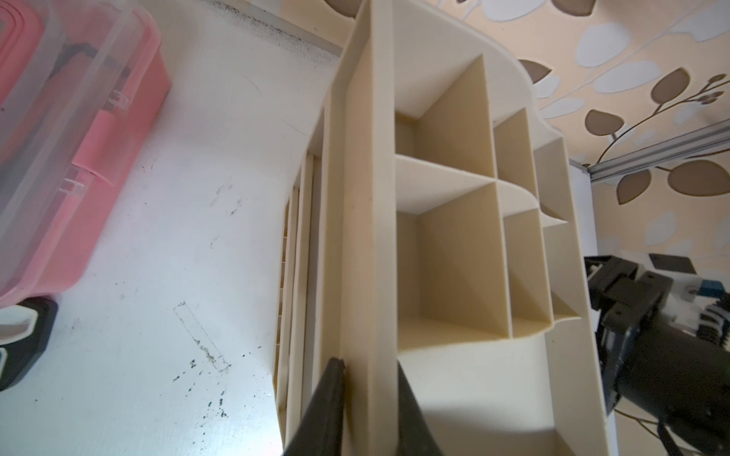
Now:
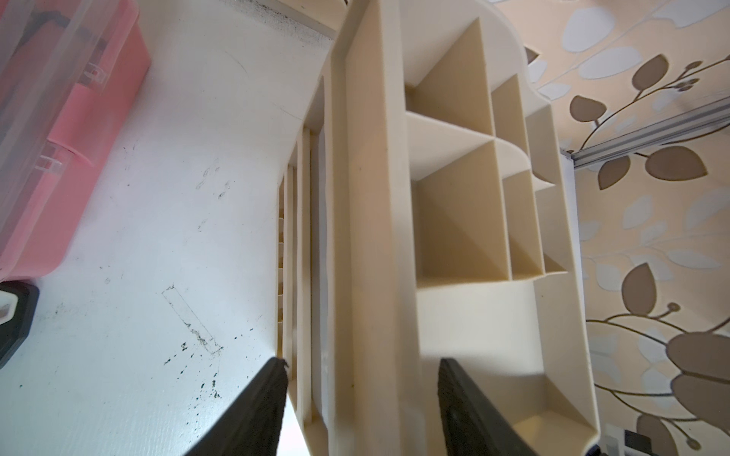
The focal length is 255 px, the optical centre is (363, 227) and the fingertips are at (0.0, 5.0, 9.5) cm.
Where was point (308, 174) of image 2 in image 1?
[309, 199]
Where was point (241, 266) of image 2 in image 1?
[249, 283]
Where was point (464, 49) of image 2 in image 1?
[466, 86]
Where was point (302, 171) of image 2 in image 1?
[304, 196]
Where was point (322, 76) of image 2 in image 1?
[323, 107]
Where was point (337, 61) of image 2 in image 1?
[337, 93]
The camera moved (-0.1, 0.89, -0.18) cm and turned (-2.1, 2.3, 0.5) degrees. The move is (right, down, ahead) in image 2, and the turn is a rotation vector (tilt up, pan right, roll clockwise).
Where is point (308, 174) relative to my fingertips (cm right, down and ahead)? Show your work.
Match in image 1: (309, 199)
Lens distortion: small, but non-square pixels can throw off triangulation
Depth by eye: about 17.3 cm
Right of the camera: about -3.8 cm
Down from the camera: about -3.4 cm
From the fingertips = (right, down, depth) - fingertips = (-3.8, -3.4, 17.3) - (0.0, 5.0, 9.5) = (-3.8, -8.4, 7.8) cm
Would the fingertips close on that exact spot? no
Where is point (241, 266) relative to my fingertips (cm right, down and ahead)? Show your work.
Match in image 1: (249, 283)
Lens distortion: small
Without the rotation = (249, 283) rotated by (2.1, -2.3, -0.5) degrees = (238, 275)
Parallax in y = 275 - 266 = 9 px, too small to triangulate
Depth by eye: about 30.6 cm
Right of the camera: about -14.7 cm
Down from the camera: about 4.4 cm
From the fingertips = (right, down, depth) - fingertips = (-14.7, 4.4, 30.6) - (0.0, 5.0, 9.5) = (-14.7, -0.6, 21.1) cm
Would the fingertips close on that exact spot? no
